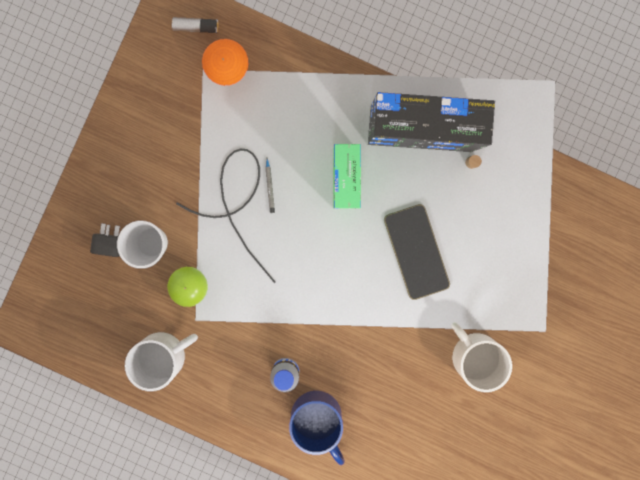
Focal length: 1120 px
farther from lens, pixel 486,72 or the battery at pixel 195,25:
pixel 486,72
camera range to the box at pixel 431,122:
5.1 ft
more distant of pixel 376,127 / pixel 416,72:
pixel 416,72
line length the battery at pixel 195,25 to pixel 402,110:
1.3 ft
the cup at pixel 141,244 camera distance:
5.8 ft
depth at pixel 374,149:
5.8 ft
